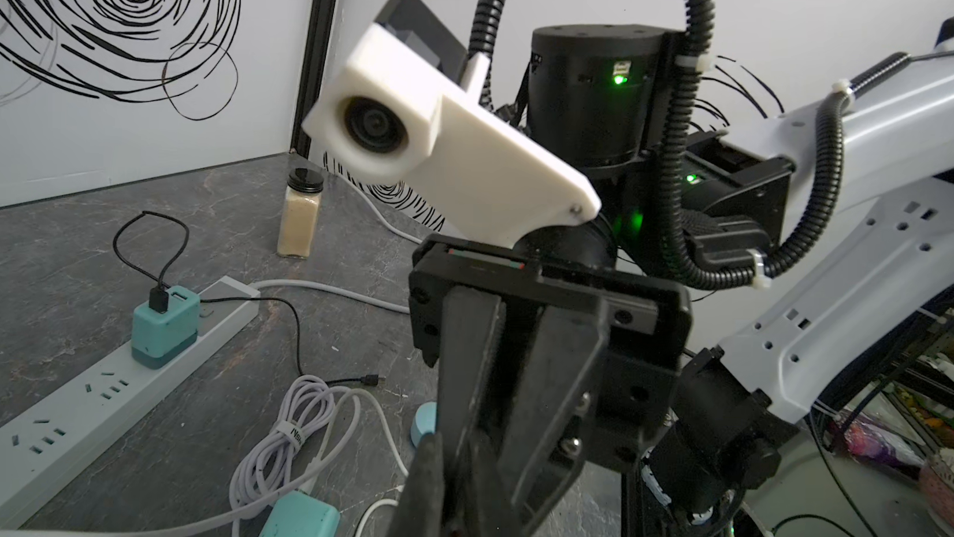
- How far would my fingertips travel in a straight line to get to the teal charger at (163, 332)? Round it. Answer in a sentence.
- The teal charger at (163, 332) is located 29 cm from the end effector's fingertips.
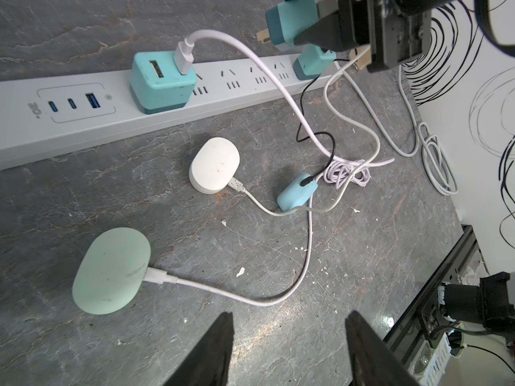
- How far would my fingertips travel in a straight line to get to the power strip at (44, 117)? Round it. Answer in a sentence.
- The power strip at (44, 117) is located 21 cm from the end effector's fingertips.
